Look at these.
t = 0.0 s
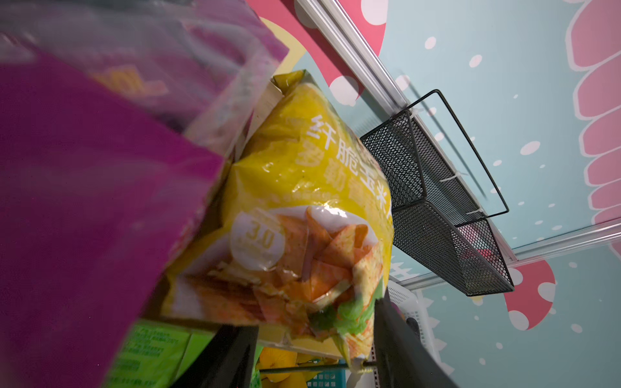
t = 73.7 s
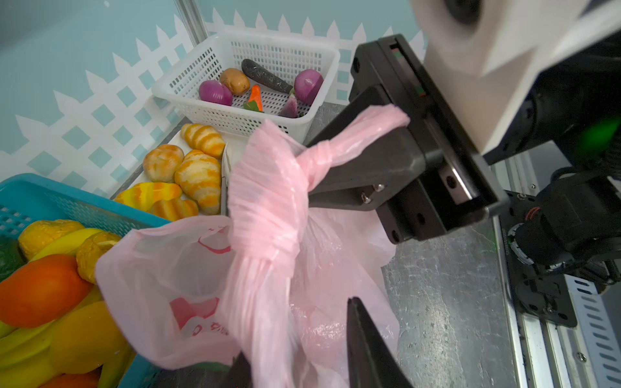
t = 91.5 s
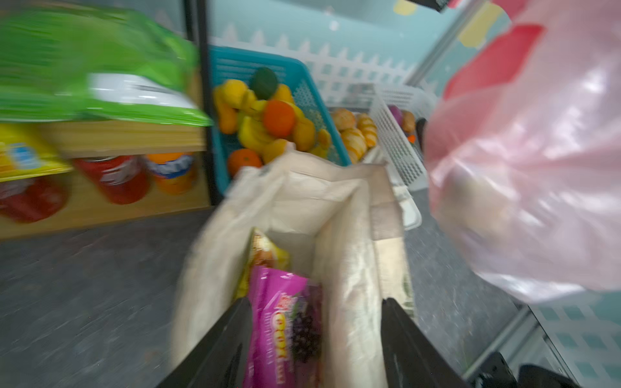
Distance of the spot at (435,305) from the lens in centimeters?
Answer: 49.9 cm
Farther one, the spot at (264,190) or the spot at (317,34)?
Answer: the spot at (317,34)
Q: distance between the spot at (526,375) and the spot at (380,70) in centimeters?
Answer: 75.7 cm
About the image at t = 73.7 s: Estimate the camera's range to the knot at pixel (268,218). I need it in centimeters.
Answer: 6.9 cm
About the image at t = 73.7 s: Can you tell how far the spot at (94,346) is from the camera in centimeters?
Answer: 23.1 cm
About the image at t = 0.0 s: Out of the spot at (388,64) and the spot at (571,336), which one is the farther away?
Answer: the spot at (571,336)
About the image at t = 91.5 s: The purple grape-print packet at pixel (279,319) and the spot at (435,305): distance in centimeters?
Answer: 43.8 cm
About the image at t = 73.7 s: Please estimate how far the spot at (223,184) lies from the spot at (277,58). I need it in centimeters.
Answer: 35.1 cm
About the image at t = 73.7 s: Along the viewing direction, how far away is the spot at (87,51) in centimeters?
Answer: 38.4 cm
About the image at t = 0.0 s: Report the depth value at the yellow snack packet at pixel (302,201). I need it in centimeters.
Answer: 8.5 cm
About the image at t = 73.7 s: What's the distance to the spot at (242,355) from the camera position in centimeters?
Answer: 6.7 cm
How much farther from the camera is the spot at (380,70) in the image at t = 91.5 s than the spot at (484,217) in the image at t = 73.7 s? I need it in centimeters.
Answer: 62.1 cm
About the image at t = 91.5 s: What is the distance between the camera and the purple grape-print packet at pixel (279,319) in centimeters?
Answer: 22.4 cm
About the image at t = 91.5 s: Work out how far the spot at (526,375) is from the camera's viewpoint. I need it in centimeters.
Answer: 37.0 cm
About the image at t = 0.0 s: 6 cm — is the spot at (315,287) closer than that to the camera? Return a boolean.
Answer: false
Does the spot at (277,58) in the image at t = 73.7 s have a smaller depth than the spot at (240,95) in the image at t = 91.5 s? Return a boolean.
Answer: false
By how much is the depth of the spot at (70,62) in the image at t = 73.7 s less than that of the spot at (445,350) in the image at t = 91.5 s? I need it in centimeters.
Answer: 8.9 cm
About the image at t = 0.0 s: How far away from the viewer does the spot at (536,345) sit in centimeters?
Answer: 56.8 cm
